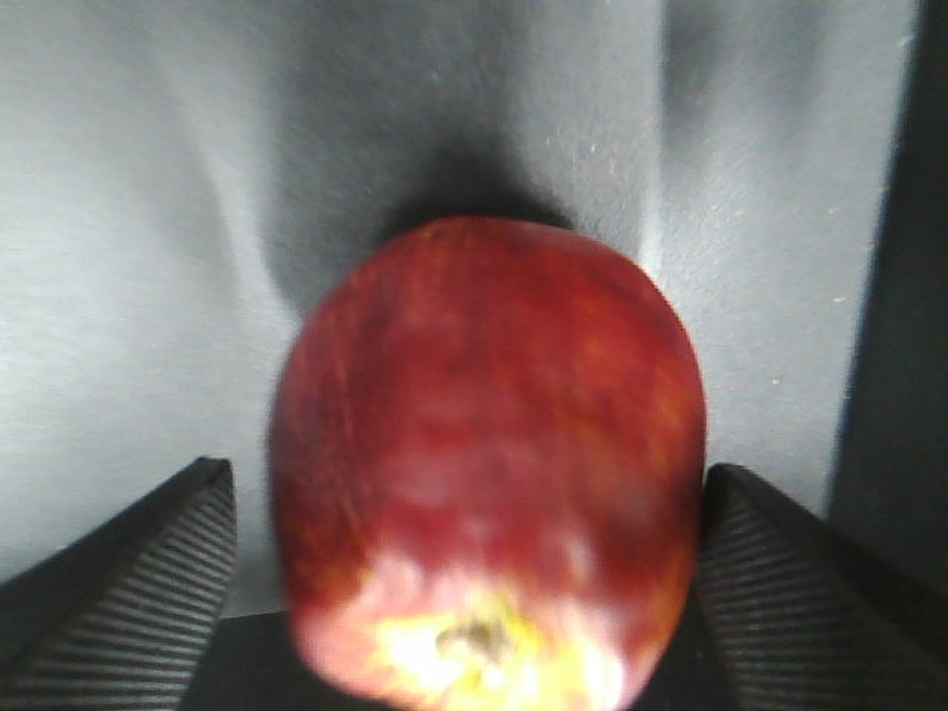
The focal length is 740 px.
In the gripper's frame of reference, is the apple at <489, 422> up or down from the jaws' axis, and how much (centimetres)? Reply in plain English.
Answer:
Should be 2.6cm up.
